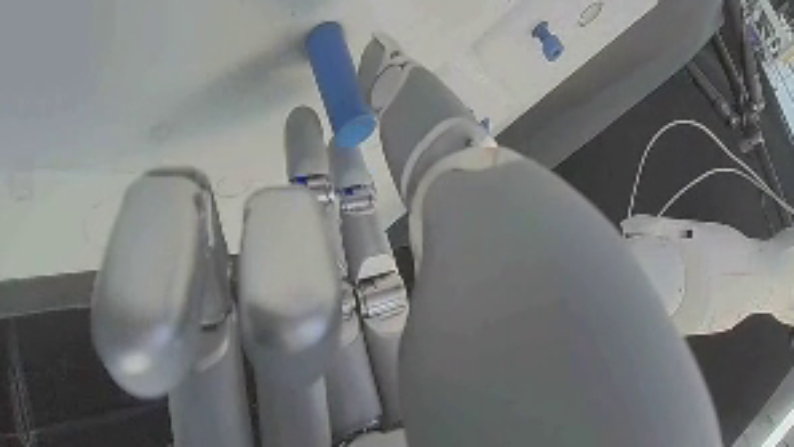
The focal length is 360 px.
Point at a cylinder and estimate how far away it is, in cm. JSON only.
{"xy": [354, 119], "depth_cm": 12.0}
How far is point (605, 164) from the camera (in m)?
0.725
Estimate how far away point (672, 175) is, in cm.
66.4
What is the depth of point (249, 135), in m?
0.172
